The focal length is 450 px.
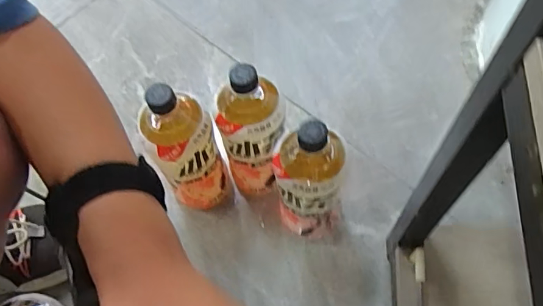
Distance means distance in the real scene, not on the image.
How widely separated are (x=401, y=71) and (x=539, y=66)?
1.717 feet

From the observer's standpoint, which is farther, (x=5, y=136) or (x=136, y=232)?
(x=5, y=136)

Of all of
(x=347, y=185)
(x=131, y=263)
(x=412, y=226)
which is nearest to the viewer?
(x=131, y=263)

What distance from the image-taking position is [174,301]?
0.22 m

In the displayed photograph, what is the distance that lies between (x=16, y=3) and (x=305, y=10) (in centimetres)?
54.8

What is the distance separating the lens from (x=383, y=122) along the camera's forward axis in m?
0.70

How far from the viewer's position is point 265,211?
0.63 meters

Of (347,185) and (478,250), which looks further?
(347,185)

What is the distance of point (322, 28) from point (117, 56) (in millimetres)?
342

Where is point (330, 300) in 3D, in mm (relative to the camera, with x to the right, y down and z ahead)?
(79, 197, 583)

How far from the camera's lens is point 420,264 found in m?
0.49

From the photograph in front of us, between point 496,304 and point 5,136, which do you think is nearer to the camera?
point 5,136

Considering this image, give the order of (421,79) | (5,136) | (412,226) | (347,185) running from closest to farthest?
1. (5,136)
2. (412,226)
3. (347,185)
4. (421,79)

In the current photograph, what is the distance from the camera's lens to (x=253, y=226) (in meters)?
0.64

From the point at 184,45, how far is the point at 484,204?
53.6 cm

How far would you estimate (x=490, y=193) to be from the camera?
24.74 inches

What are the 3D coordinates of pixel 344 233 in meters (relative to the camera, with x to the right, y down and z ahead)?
(0.102, 0.114, 0.623)

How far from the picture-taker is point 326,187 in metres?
0.47

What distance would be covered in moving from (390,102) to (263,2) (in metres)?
0.28

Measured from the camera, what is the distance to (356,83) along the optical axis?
2.372ft

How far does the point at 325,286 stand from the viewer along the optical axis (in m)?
0.59

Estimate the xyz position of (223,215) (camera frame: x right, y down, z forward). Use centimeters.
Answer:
(-6.8, 9.2, 64.4)

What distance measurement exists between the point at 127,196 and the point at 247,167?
0.33 m
